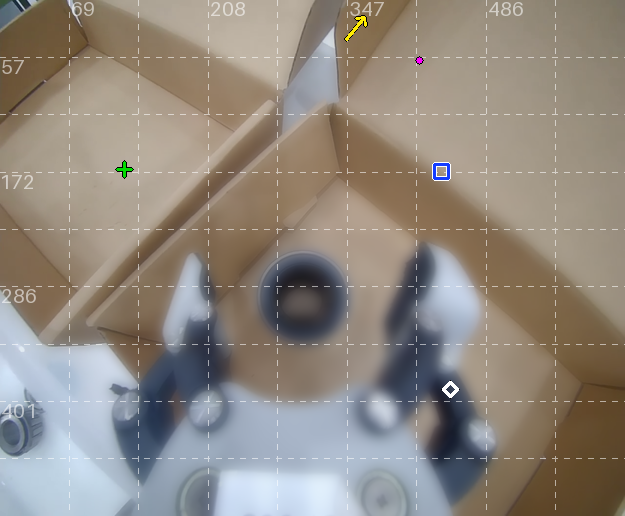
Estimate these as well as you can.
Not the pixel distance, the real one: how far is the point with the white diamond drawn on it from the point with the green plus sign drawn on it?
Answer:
28.7 centimetres
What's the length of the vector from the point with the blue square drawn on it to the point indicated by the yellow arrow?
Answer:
9.4 centimetres
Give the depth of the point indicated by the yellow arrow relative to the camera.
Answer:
11.5 centimetres
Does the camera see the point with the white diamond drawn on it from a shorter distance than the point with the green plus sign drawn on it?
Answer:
yep
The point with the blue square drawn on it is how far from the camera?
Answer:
13.9 centimetres
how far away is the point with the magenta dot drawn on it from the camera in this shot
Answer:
13.0 centimetres
